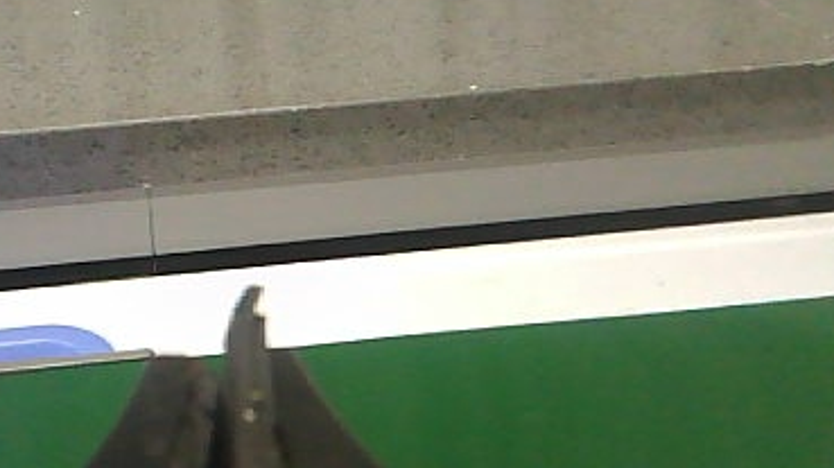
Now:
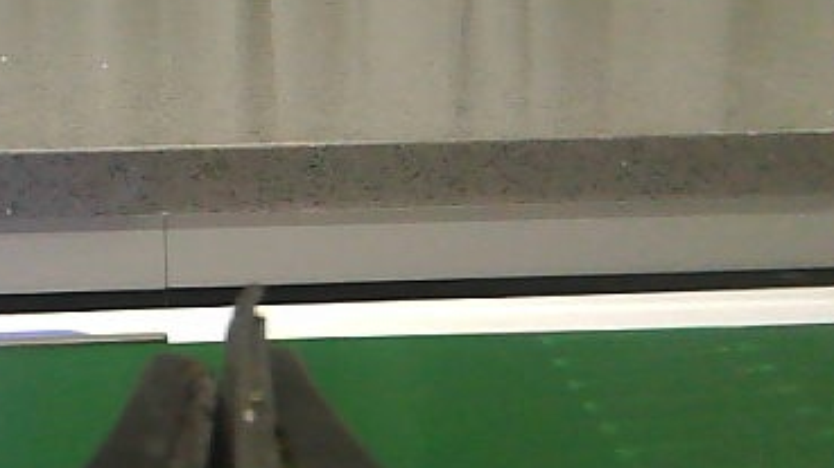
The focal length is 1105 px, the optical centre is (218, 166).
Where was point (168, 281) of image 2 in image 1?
[155, 248]
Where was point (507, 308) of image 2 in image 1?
[499, 257]
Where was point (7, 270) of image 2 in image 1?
out of view
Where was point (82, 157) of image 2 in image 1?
[58, 135]
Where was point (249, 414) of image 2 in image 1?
on the gripper
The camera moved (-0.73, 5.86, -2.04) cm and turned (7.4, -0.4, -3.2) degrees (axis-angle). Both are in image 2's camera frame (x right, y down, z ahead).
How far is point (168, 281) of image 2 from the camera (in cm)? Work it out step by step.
Match in image 1: (155, 248)
Lens distortion: small
With the camera's turn undone = (155, 248) rotated by (-7.4, 0.4, 3.2) degrees = (153, 390)
Parallax in y = 390 - 281 = 109 px
Pixels from centre = 390 - 166 = 224 px
Depth = (focal length * move down - pixels from centre * move ahead) / parallax = (1105 * 5.86 - 224 * (-2.04)) / 109 = (6475.3 - (-456.96)) / 109 = 6932.26 / 109 = 63.6 cm
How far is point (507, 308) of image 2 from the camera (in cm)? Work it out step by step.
Match in image 1: (499, 257)
Lens distortion: small
With the camera's turn undone = (499, 257) rotated by (-7.4, 0.4, 3.2) degrees = (503, 420)
Parallax in y = 420 - 308 = 112 px
Pixels from centre = 420 - 166 = 254 px
Depth = (focal length * move down - pixels from centre * move ahead) / parallax = (1105 * 5.86 - 254 * (-2.04)) / 112 = (6475.3 - (-518.16)) / 112 = 6993.46 / 112 = 62.4 cm
